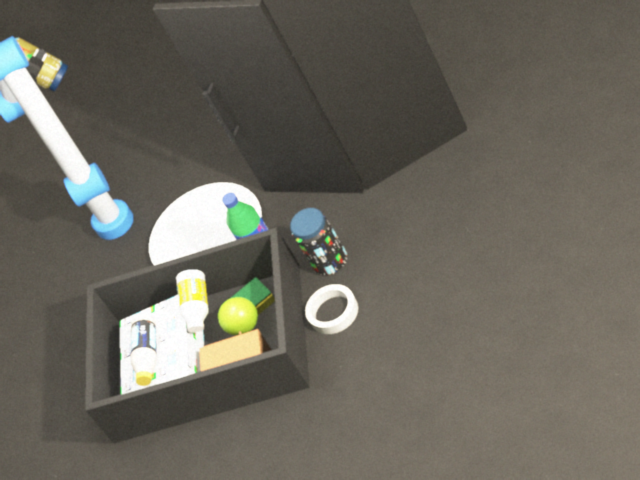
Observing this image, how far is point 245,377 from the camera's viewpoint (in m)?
3.291

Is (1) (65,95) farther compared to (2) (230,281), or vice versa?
(1) (65,95)

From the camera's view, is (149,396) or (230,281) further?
(230,281)

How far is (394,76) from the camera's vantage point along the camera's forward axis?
341.4cm

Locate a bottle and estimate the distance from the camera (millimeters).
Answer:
[143,347], 3362 millimeters

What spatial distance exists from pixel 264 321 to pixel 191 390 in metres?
0.235

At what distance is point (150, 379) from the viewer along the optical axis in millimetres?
3333

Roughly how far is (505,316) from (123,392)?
73.6 centimetres

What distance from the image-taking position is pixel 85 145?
13.006ft

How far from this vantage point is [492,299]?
3301 mm

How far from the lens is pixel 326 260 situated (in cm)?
343.9

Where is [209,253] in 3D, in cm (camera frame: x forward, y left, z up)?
(346.1, 21.2, -2.6)

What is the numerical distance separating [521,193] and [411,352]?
0.389 metres

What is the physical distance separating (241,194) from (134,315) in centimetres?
35.8

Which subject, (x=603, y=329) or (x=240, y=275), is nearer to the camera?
(x=603, y=329)

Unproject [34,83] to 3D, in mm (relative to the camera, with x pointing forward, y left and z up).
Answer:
(3534, 560, 307)

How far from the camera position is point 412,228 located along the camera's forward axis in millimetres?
3475

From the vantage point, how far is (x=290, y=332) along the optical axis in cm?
331.1
